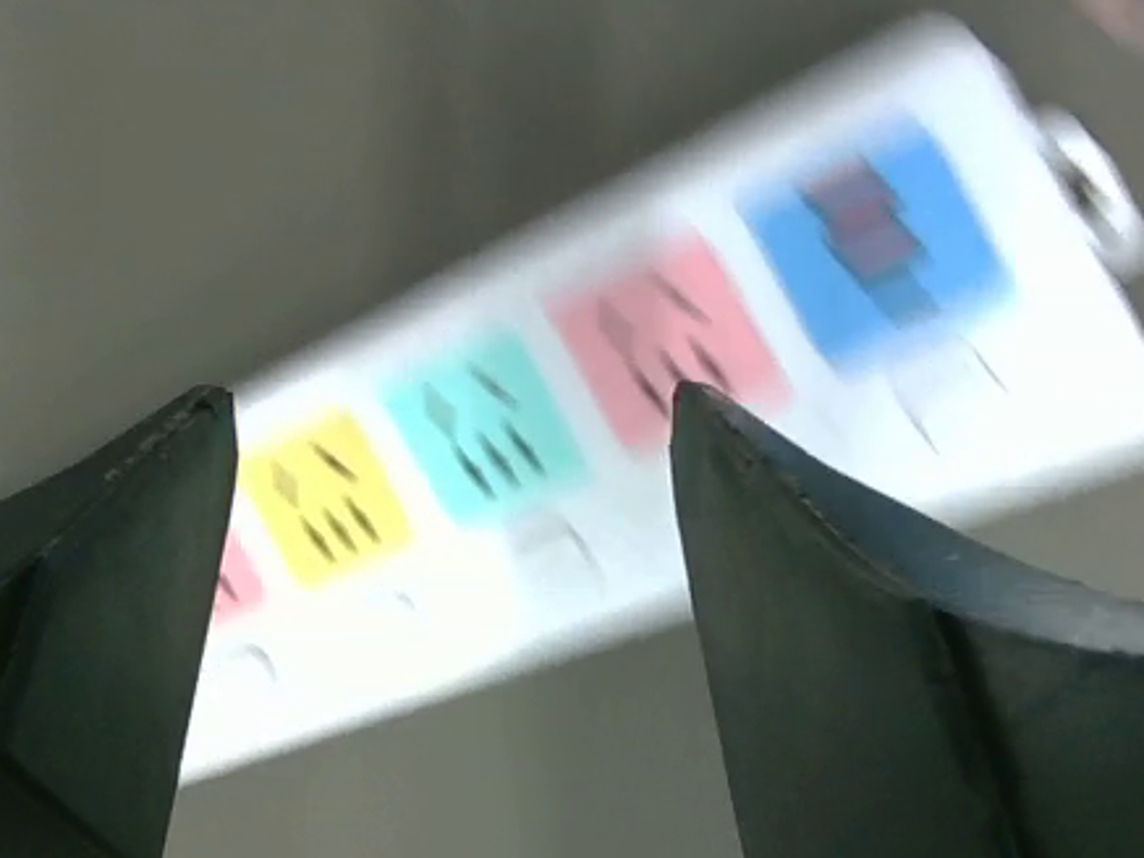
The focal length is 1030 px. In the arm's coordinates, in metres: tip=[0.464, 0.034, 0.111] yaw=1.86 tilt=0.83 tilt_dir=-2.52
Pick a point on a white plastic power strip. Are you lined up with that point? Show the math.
White plastic power strip: at (867, 252)
Spot straight below the gripper: (548, 349)
Error right in the image ≈ 0.057 m
Error up in the image ≈ 0.021 m
Image right, in the arm's axes = (cos(yaw), sin(yaw)) = (cos(1.86), sin(1.86)) = (-0.285, 0.958)
Image up, in the arm's axes = (-sin(yaw), cos(yaw)) = (-0.958, -0.285)
Move = error right × image right + error up × image up = 0.057 × (-0.285, 0.958) + 0.021 × (-0.958, -0.285) = (-0.036, 0.049) m
Target = tip + move = (0.464, 0.034) + (-0.036, 0.049) = (0.428, 0.083) m
Distance to move = √((-0.036)² + 0.049²) = 0.061 m
Lined up (within 0.02 m)? 0.061 ≥ 0.02, so no
